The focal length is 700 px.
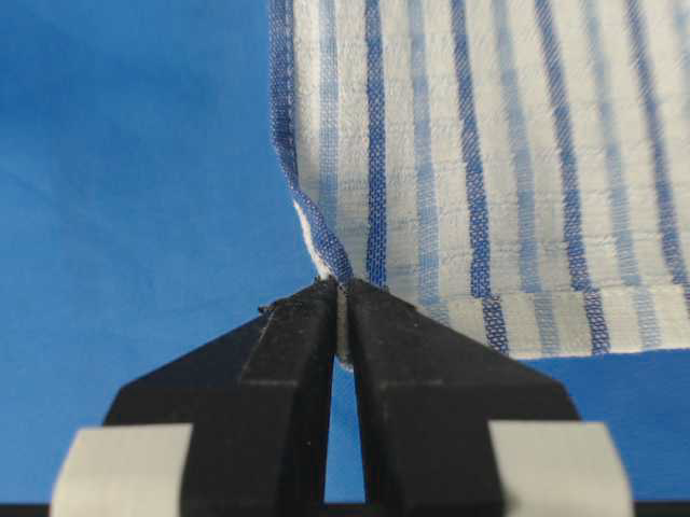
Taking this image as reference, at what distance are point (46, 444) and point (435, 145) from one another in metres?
0.17

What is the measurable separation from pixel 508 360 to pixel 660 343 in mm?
129

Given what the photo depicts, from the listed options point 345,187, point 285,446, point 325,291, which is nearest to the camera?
point 285,446

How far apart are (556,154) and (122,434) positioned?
17.7 centimetres

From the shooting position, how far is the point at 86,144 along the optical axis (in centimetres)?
26.4

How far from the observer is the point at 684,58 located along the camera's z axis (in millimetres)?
220

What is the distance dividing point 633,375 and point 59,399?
197mm

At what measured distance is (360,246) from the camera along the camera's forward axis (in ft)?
0.69

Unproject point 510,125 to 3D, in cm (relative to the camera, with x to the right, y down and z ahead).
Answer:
(5.3, -4.5, 22.0)

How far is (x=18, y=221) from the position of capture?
266mm

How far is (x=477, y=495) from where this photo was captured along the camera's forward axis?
77mm

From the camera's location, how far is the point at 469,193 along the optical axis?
0.21m

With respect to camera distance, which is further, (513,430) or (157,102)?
(157,102)

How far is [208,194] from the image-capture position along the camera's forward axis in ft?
0.82

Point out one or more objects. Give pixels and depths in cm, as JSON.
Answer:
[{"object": "towel", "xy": [485, 162], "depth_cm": 21.6}]

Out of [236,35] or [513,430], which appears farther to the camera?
[236,35]

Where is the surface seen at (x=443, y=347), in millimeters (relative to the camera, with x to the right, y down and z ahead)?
(15, 12, 103)

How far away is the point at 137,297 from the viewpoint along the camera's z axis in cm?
25.3
